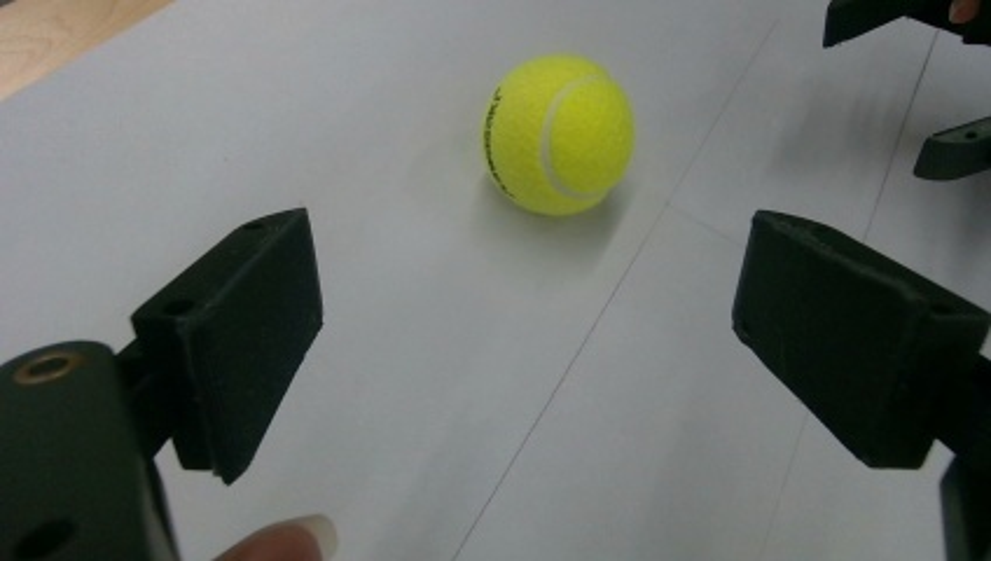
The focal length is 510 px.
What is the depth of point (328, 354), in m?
0.200
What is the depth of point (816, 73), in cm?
31.6
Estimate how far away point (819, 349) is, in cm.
8.0
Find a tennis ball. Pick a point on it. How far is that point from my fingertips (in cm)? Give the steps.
Where the fingertips would meet: at (518, 258), depth: about 10.8 cm
Tennis ball: at (559, 118), depth: about 19.1 cm
Ahead = object depth - fingertip depth = 19.1 - 10.8 = 8.3 cm
Right of the fingertips: about 1.9 cm
Down from the fingertips: about -5.7 cm
Straight-line distance = sqrt(ahead^2 + right^2 + down^2) = sqrt(8.3^2 + 1.9^2 + (-5.7)^2) = 10.2 cm
